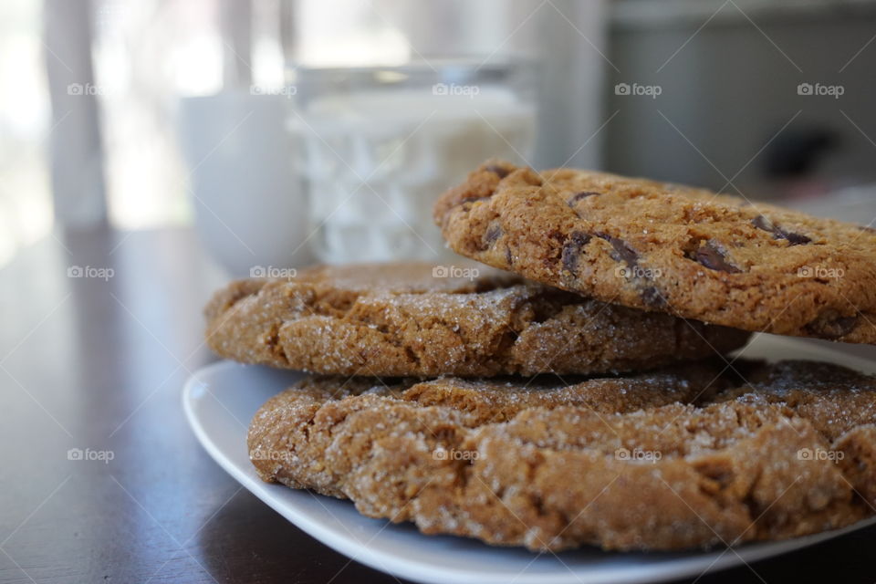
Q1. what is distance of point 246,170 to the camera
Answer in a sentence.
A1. From the lens, point 246,170 is about 39.0 cm away.

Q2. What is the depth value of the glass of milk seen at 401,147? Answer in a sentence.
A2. The camera sees the glass of milk seen at 401,147 at a depth of 38.3 cm.

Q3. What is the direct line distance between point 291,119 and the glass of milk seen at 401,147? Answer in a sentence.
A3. Going straight from point 291,119 to the glass of milk seen at 401,147 covers 4.4 cm.

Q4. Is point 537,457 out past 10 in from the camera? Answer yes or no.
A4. No

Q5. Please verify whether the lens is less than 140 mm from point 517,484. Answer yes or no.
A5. No

